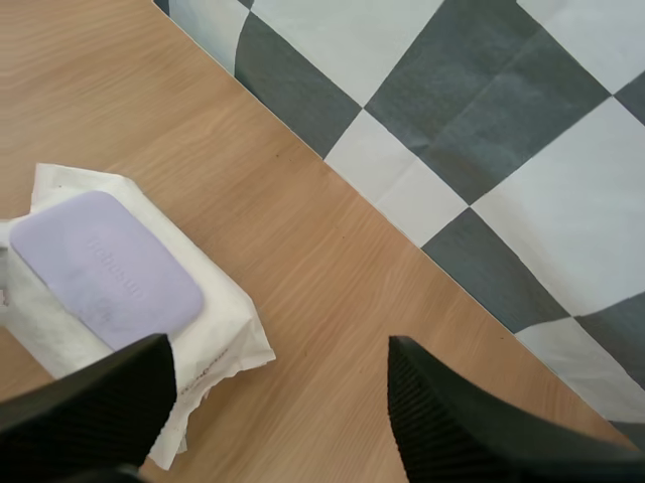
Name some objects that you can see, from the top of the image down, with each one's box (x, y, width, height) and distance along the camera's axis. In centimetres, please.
- black and white checkered sheet: [158, 0, 487, 449]; 36.1 cm
- white tissue pack: [0, 164, 275, 305]; 27.1 cm
- purple soap bar: [10, 191, 194, 159]; 23.9 cm

